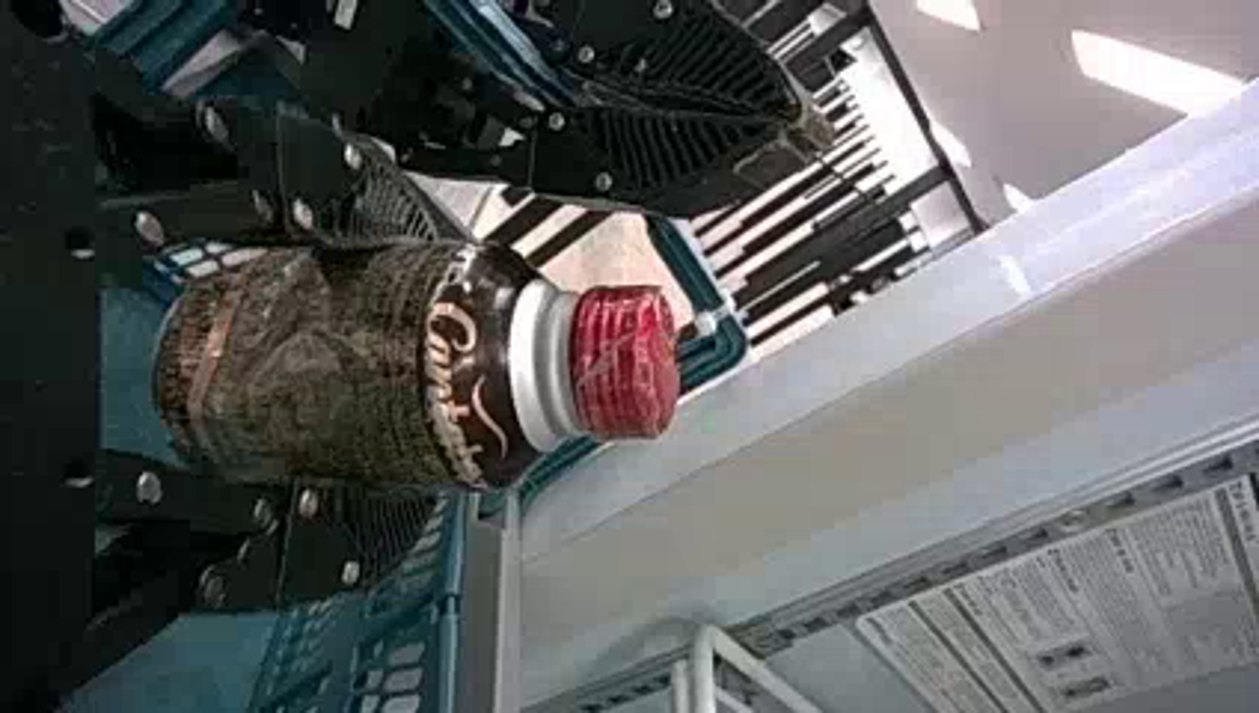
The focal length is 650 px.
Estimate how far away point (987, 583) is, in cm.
24.0
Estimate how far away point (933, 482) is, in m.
0.210
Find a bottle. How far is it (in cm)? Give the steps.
Position in the image: (399, 363)
Edges: (412, 483), (422, 246)
Span in the image = sqrt((422 - 412)^2 + (483 - 246)^2) = 237 px
Actual span ≈ 4.9 cm
Distance from the camera = focal length * actual span / span in the image = 650 * 4.9 / 237 = 13.4 cm
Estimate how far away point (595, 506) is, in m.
0.237
